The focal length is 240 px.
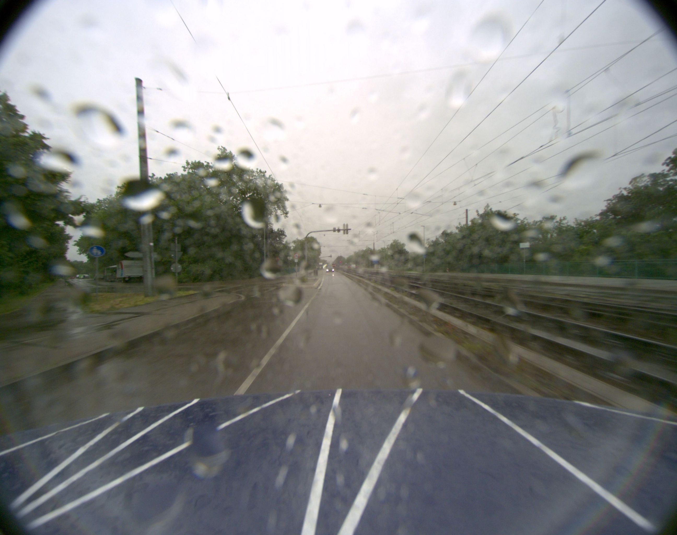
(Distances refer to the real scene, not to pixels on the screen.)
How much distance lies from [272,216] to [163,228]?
50.9ft

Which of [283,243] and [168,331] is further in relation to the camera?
[283,243]

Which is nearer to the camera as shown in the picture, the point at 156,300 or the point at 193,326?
the point at 193,326

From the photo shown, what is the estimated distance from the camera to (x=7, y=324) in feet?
25.1

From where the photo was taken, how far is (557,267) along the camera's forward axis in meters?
26.4

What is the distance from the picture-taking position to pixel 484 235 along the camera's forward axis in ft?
107

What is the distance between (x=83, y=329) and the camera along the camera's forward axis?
6669mm

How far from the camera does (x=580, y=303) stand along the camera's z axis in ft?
26.6

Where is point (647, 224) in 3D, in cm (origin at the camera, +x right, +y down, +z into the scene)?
(3487, -514, 2695)

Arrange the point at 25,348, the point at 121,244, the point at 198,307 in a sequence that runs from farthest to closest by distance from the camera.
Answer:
the point at 121,244, the point at 198,307, the point at 25,348

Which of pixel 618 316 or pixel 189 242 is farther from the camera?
pixel 189 242

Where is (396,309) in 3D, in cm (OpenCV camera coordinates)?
(190, 133, 800)

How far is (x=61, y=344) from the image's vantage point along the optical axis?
5.28 m

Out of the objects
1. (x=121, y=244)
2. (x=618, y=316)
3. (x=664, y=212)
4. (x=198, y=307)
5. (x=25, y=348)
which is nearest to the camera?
(x=25, y=348)

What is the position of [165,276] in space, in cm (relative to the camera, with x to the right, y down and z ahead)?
(-2377, 88, 3237)

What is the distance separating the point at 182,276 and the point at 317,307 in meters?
29.2

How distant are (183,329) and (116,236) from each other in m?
48.8

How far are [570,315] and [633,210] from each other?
4014 centimetres

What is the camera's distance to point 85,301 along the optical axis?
1353 cm

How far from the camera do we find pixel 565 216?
52.5 m

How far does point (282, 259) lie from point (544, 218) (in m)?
60.5

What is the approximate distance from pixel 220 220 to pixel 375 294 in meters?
28.1

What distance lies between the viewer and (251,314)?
864 centimetres
